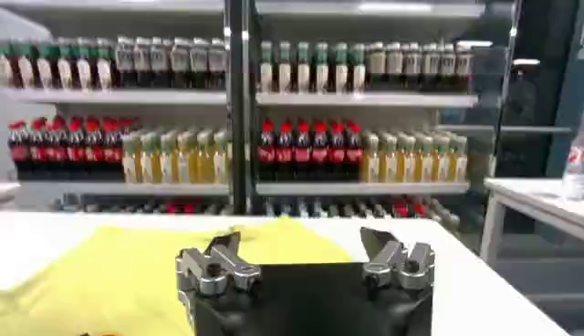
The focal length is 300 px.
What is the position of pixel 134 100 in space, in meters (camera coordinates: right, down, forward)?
(-0.623, -0.282, 1.161)

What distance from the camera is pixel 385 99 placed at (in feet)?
3.926

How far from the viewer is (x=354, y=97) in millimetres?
1194

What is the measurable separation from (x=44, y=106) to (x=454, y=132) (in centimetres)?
204.6

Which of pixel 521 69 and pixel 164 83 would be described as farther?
pixel 521 69

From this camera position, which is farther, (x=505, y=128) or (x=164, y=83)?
(x=505, y=128)

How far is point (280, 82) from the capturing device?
1200mm

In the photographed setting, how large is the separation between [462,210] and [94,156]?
157.5 centimetres

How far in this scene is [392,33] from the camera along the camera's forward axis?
135.9 centimetres

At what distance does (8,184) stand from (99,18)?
29.10 inches

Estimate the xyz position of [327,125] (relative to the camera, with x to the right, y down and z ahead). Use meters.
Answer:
(0.139, -0.214, 1.341)

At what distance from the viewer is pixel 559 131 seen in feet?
6.550

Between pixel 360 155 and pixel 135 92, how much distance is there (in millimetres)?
915

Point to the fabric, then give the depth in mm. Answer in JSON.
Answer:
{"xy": [109, 273], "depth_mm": 476}

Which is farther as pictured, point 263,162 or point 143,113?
point 143,113

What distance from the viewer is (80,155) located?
1.191 m

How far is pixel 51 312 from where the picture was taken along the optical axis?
1.266 feet

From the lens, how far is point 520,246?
2153 mm
